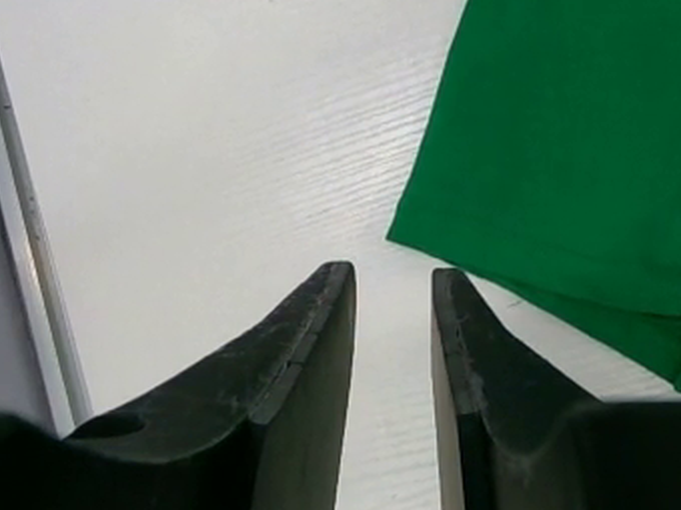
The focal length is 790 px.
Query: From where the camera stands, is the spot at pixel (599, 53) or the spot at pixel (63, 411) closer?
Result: the spot at pixel (599, 53)
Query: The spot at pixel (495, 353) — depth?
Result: about 9.8 cm
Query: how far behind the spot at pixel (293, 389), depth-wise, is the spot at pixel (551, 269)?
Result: about 24.6 cm
